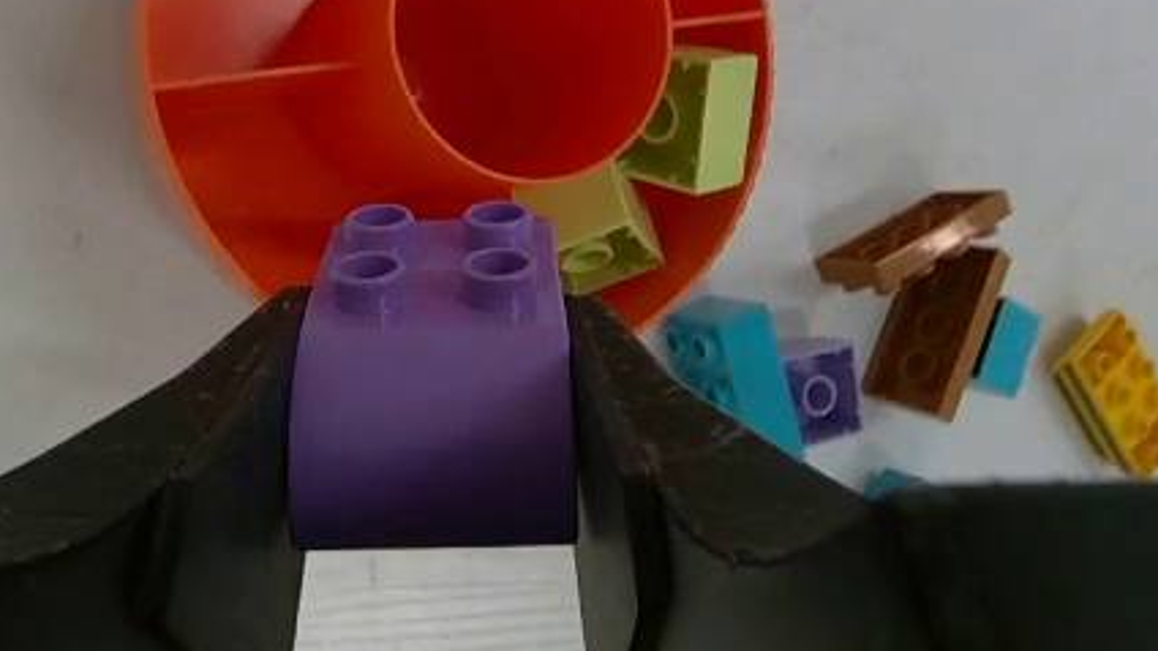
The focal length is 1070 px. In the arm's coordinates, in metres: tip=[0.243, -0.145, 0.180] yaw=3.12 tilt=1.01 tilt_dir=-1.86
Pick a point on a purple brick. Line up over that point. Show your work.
Purple brick: at (431, 401)
Going straight down, the gripper lands at: (437, 313)
Gap right in the image ≈ -0.011 m
Gap up in the image ≈ -0.009 m
Image right, in the arm's axes = (cos(yaw), sin(yaw)) = (cos(3.12), sin(3.12)) = (-1.000, 0.022)
Image up, in the arm's axes = (-sin(yaw), cos(yaw)) = (-0.022, -1.000)
Move = gap right × image right + gap up × image up = -0.011 × (-1.000, 0.022) + (-0.009) × (-0.022, -1.000) = (0.011, 0.009) m
New position = tip + move = (0.243, -0.145) + (0.011, 0.009) = (0.254, -0.136) m
Length of the move = √(0.011² + 0.009²) = 0.014 m
Lined up already (within 0.02 m)? 0.014 < 0.02, so yes
